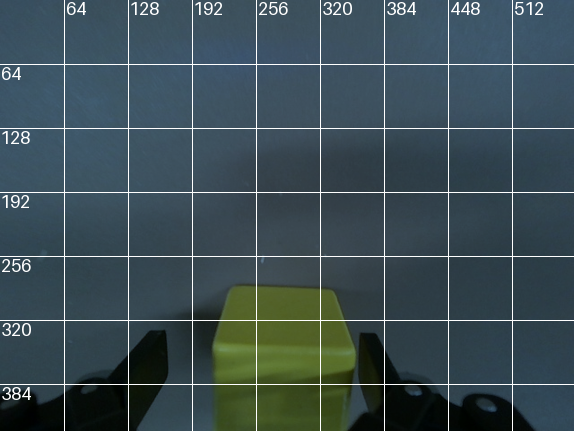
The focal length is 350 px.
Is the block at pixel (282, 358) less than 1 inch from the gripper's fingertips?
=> Nope
